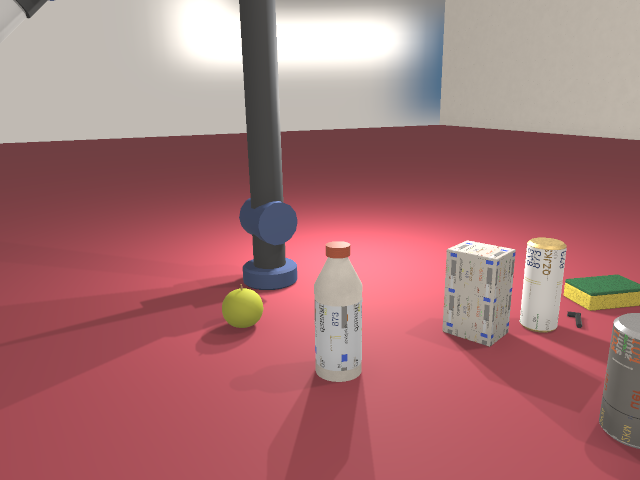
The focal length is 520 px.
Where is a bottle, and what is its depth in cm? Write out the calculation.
Position in the image: (338, 316)
Edge pixels: (338, 241), (338, 381)
Size in pixels = 381 − 241 = 140 px
Physical size ≈ 17.5 cm
Depth = focal length × physical size / size in pixels = 520 × 17.5 / 140 = 65.0 cm
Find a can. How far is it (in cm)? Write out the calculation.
Position in the image: (542, 284)
Edge pixels: (537, 331), (547, 238)
Size in pixels = √((547 − 537)² + (331 − 238)²) = 94 px
Physical size ≈ 13.8 cm
Depth = focal length × physical size / size in pixels = 520 × 13.8 / 94 = 76.3 cm
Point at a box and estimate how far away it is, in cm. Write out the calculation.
Position in the image: (478, 291)
Edge pixels: (473, 341), (481, 243)
Size in pixels = √((481 − 473)² + (341 − 243)²) = 98 px
Physical size ≈ 14.2 cm
Depth = focal length × physical size / size in pixels = 520 × 14.2 / 98 = 75.3 cm
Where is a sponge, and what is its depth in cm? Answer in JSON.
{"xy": [603, 292], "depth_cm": 83.7}
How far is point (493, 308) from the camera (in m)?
0.714
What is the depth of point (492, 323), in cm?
72.0
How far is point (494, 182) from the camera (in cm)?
205.6
